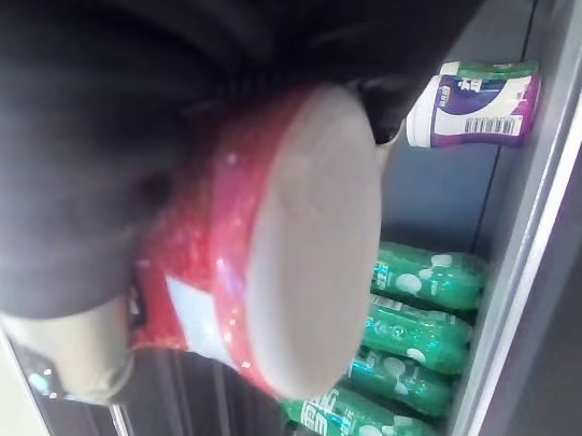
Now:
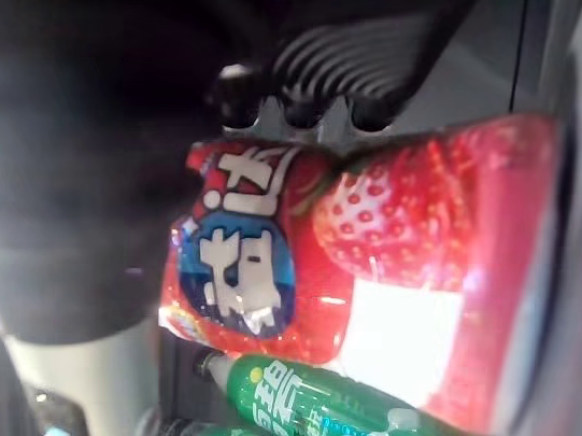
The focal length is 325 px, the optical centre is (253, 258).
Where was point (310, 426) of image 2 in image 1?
[379, 273]
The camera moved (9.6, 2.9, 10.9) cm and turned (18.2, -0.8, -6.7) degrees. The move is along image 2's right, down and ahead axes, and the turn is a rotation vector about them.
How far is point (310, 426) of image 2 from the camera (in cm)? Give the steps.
Match in image 1: (379, 273)
Lens distortion: small
Corrected for the turn = (379, 273) rotated by (-18.2, 0.8, 6.7) degrees = (385, 399)
Shift in x = 385 − 310 = 75 px
Pixels from centre = 385 − 253 = 132 px
Depth = (focal length × move right − pixels from centre × move ahead) ÷ shift = (325 × 9.6 − 132 × 10.9) ÷ 75 = (3120 − 1438.8) ÷ 75 = 1681.2 ÷ 75 = 22.4 cm
